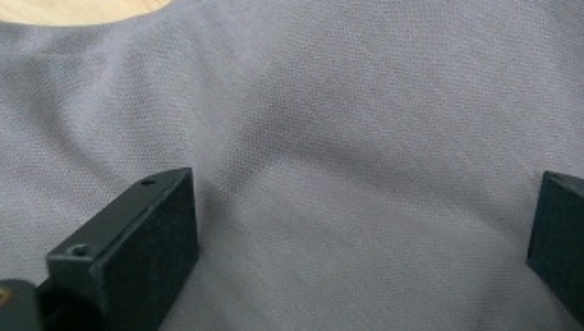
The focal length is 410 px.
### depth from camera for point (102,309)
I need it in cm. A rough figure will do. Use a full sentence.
Relative to the camera, point (102,309) sits at a depth of 6 centimetres.

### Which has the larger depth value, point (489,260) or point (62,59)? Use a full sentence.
Ranking point (489,260) and point (62,59) by depth, the farther comes out as point (62,59).

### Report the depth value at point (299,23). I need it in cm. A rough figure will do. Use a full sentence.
The photo places point (299,23) at a depth of 13 centimetres.

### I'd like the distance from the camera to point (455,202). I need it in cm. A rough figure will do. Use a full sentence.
In camera coordinates, point (455,202) has a depth of 10 centimetres.

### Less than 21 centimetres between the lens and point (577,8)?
yes

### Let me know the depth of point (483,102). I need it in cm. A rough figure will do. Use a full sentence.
The distance from the camera to point (483,102) is 11 centimetres.

